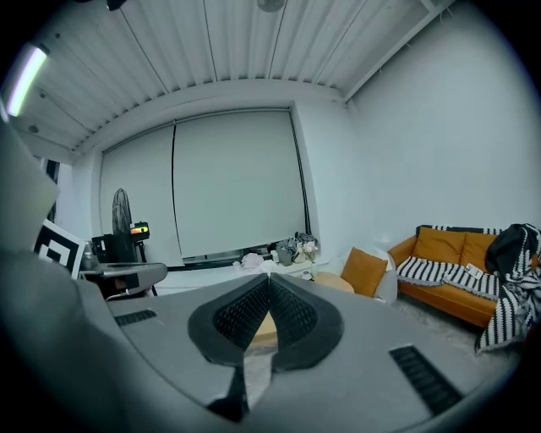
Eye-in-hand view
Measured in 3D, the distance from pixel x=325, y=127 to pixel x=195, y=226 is 195 cm.
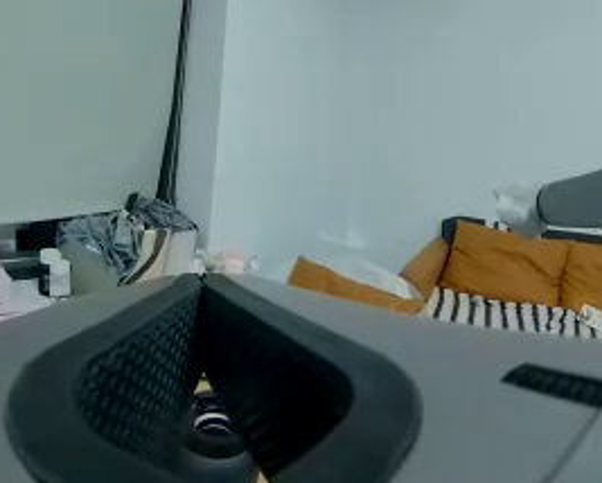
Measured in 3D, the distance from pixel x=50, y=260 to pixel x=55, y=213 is 15 cm.
